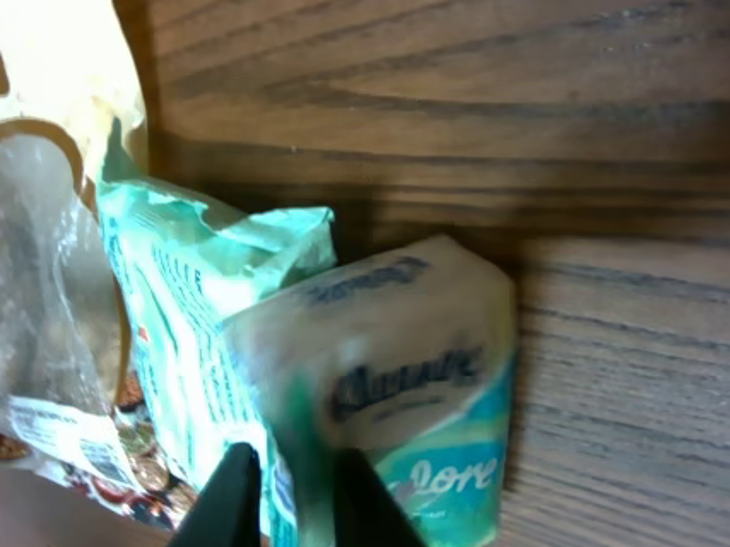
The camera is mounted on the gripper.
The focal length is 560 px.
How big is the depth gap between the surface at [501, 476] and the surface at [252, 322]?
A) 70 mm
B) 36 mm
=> B) 36 mm
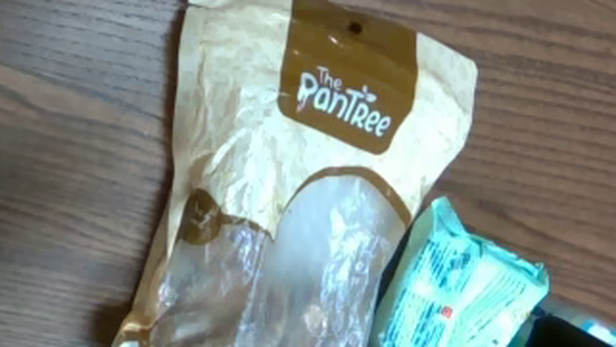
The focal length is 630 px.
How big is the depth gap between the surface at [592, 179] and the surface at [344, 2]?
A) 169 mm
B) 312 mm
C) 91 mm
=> C) 91 mm
